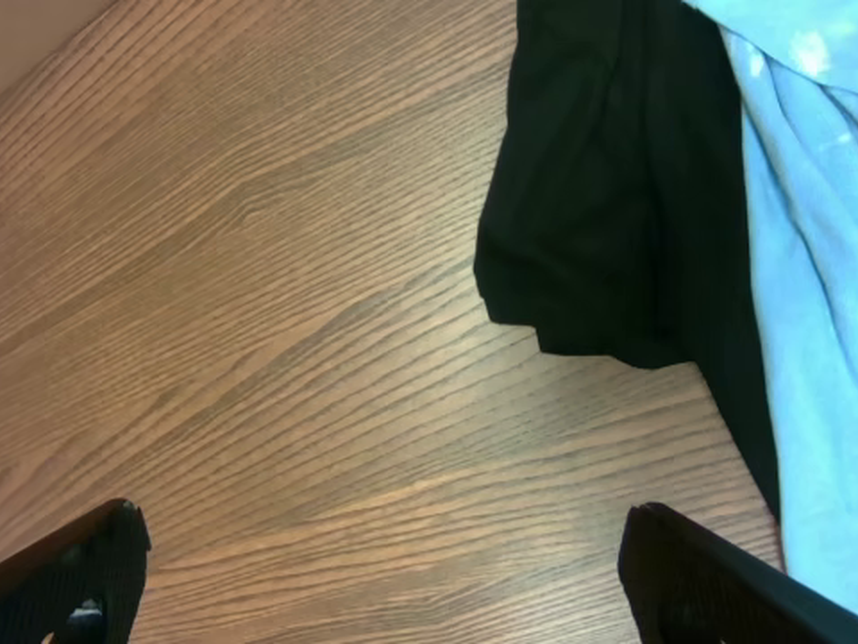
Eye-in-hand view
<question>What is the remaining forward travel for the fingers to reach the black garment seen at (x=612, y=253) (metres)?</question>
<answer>Around 0.214 metres to go.</answer>
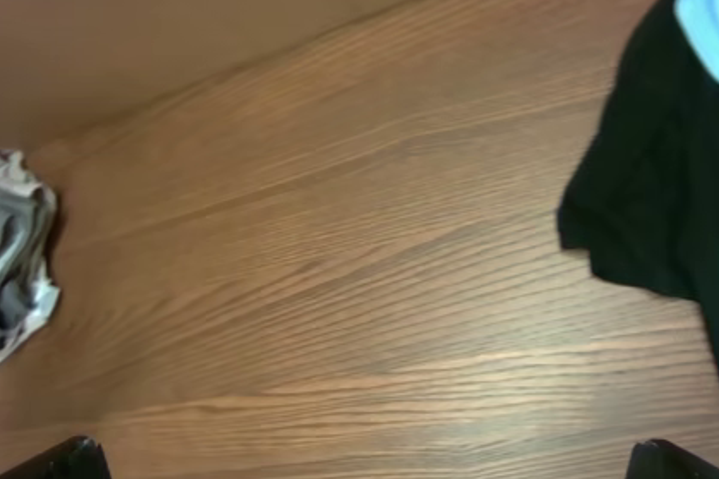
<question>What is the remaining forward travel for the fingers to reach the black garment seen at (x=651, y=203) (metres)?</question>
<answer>Around 0.357 metres to go.</answer>
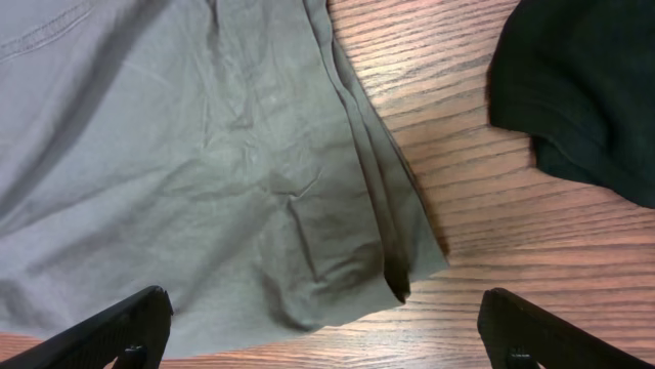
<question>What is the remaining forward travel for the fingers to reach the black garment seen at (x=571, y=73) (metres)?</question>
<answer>Around 0.102 metres to go.</answer>
